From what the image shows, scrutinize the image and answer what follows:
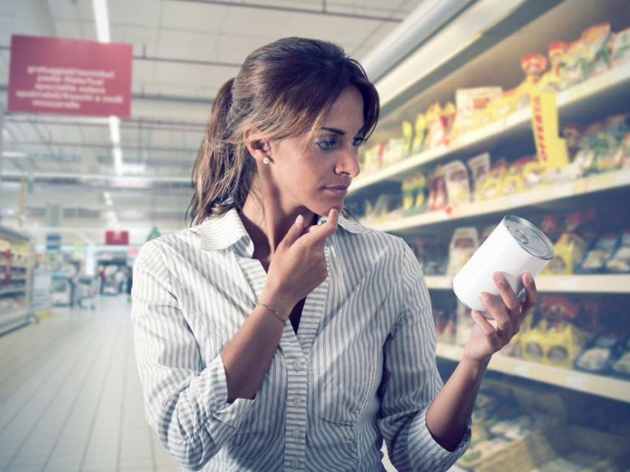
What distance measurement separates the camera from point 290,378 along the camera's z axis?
94 cm

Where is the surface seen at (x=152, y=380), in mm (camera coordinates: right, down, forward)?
(-292, 259, 903)

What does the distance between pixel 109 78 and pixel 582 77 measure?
4543mm

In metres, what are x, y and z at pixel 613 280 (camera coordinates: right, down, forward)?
(0.96, 0.14, 1.64)

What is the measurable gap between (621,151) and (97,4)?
4.76 metres

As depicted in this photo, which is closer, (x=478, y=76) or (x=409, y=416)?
(x=409, y=416)

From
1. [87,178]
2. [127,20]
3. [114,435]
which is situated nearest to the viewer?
[114,435]

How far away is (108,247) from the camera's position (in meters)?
29.6

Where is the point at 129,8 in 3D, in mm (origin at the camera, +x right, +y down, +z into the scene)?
(-2338, -2864, 6334)

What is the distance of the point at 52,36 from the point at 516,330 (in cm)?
717

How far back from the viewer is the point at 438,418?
0.95 m

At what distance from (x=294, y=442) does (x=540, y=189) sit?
4.64 ft

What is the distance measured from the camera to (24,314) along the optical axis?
9.27 meters

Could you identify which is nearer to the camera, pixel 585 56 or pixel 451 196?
pixel 585 56

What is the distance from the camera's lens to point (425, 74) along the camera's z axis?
8.18ft

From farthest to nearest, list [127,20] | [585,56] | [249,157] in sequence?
[127,20] → [585,56] → [249,157]

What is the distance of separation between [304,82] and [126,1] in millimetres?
6229

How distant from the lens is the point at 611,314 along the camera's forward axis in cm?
186

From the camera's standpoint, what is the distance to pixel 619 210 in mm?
1868

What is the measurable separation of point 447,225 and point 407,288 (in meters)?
1.73

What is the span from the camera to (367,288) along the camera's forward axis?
3.53 feet

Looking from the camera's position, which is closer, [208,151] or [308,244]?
[308,244]

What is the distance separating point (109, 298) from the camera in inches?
819
